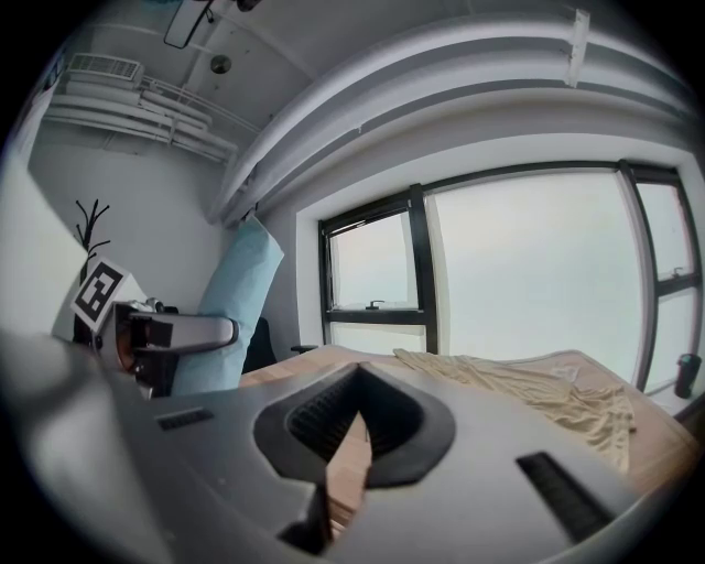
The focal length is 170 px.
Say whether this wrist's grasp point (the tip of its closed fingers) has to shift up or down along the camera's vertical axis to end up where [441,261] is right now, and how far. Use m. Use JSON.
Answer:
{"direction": "up", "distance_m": 0.172}

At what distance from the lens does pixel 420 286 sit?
1022mm

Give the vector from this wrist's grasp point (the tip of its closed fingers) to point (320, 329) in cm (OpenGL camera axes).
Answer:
(-30.4, -39.4, -131.4)

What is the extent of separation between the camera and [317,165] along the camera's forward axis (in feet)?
3.633

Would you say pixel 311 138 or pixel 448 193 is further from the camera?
pixel 448 193

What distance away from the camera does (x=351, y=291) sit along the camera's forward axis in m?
1.438

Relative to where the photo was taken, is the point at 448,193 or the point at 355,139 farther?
the point at 448,193

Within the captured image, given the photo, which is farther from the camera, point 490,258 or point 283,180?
point 283,180

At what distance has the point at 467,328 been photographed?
92.0 centimetres

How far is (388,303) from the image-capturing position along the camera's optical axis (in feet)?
4.076

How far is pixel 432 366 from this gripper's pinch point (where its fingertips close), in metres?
0.669

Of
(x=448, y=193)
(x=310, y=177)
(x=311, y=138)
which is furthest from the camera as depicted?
(x=310, y=177)

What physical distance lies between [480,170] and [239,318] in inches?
53.62

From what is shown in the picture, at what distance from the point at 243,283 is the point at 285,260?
4.410 ft

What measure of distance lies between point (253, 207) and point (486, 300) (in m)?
2.226

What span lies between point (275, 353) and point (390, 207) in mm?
1636

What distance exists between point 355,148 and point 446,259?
3.204ft

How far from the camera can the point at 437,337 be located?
3.075 feet

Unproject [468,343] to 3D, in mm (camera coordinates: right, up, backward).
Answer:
(726, -408, -907)

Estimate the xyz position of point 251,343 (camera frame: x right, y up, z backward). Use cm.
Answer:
(-79.6, -49.0, -111.5)

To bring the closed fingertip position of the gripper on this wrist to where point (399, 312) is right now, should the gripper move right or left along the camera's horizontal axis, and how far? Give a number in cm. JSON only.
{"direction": "right", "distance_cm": 31.3}

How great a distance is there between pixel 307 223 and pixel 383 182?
0.768 meters

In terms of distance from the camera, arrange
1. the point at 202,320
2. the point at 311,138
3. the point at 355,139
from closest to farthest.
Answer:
the point at 202,320, the point at 311,138, the point at 355,139

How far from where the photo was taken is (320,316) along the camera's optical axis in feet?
4.739

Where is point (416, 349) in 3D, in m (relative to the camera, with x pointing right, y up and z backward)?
(0.436, -0.496, -1.085)

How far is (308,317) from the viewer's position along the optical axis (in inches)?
52.60

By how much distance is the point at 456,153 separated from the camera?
0.698 meters
